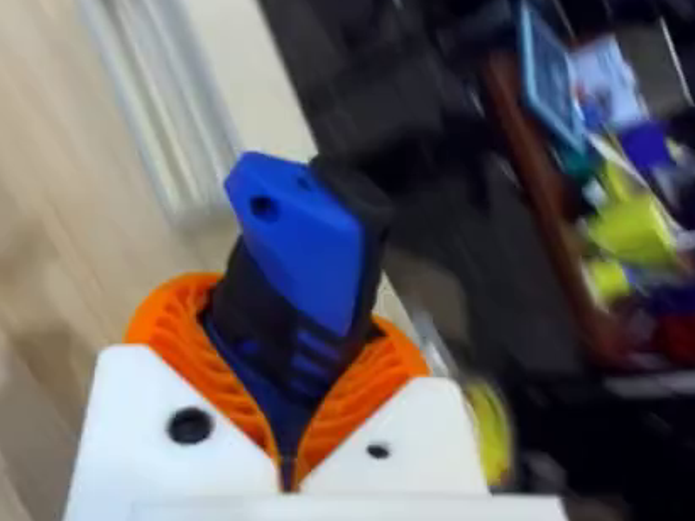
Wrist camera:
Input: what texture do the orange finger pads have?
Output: ribbed, with open slots
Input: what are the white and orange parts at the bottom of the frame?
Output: the gripper's fingers
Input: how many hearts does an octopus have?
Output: three
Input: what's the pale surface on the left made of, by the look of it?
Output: light wood or wood-look
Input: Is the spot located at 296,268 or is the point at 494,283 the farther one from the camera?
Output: the point at 494,283
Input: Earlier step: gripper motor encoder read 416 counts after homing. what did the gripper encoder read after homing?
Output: It read 416 counts after homing.
